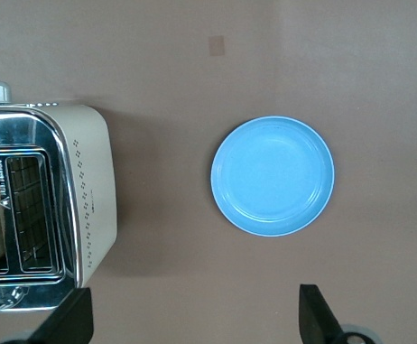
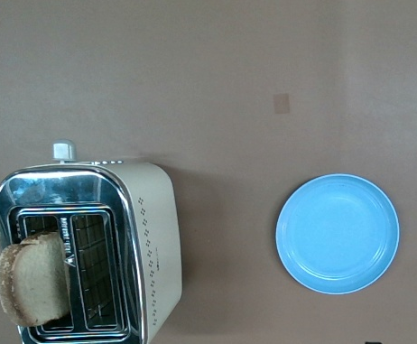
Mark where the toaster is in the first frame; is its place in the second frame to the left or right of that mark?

Right.

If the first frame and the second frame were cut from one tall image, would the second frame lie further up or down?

Up.

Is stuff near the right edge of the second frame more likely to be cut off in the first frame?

No.

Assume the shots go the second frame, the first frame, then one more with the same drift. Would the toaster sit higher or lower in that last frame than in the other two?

Higher.

